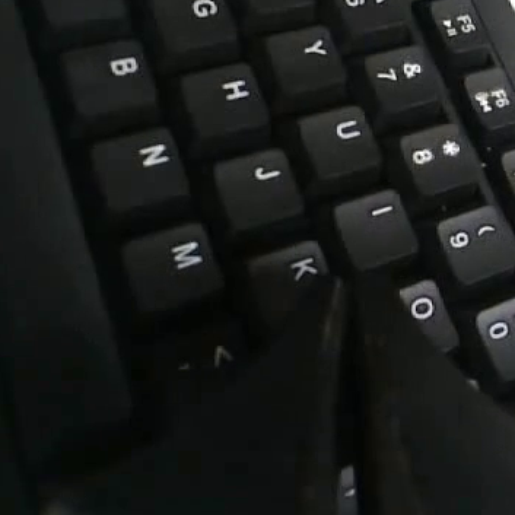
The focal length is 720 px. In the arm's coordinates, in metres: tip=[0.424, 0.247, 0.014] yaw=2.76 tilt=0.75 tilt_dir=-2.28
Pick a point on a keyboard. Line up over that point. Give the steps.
Keyboard: at (190, 76)
Spot straight below the gripper: (333, 369)
Gap right in the picture ≈ -0.030 m
Gap up in the picture ≈ 0.054 m
Picture right, in the arm's axes = (cos(yaw), sin(yaw)) = (cos(2.76), sin(2.76)) = (-0.928, 0.372)
Picture up, in the arm's axes = (-sin(yaw), cos(yaw)) = (-0.372, -0.928)
Move = gap right * picture right + gap up * picture up = -0.030 * (-0.928, 0.372) + 0.054 * (-0.372, -0.928) = (0.008, -0.061) m
Target = tip + move = (0.424, 0.247) + (0.008, -0.061) = (0.432, 0.186) m
Length of the move = sqrt(0.008^2 + (-0.061)^2) = 0.062 m
Lined up to begin with (within 0.02 m)? 0.062 >= 0.02, so no
